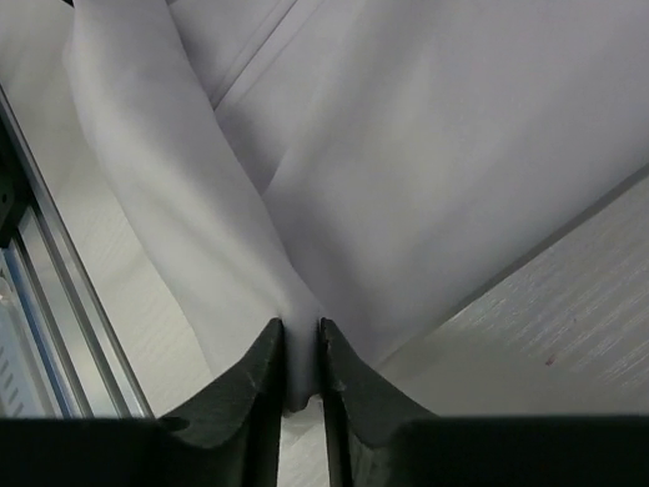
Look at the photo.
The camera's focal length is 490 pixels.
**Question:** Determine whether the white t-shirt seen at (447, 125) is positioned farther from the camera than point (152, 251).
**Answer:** No.

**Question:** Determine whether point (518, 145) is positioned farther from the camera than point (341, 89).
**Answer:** No.

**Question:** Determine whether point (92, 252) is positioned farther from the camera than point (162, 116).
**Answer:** Yes.

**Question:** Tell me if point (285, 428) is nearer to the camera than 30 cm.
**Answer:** Yes.

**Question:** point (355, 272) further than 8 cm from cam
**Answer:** Yes.

